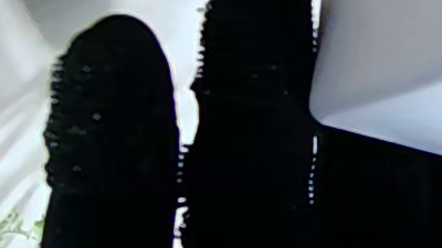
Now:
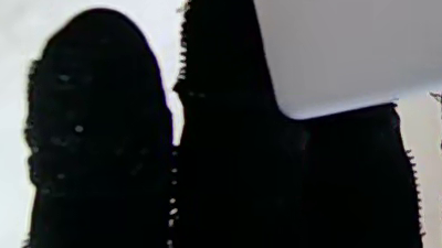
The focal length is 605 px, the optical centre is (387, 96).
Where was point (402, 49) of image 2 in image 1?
moved
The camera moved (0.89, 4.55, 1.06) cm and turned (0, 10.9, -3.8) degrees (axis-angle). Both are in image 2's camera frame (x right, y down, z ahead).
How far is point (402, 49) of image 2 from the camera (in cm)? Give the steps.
Match in image 1: it moved, so can't triangulate
Depth by eye ≈ 7.8 cm
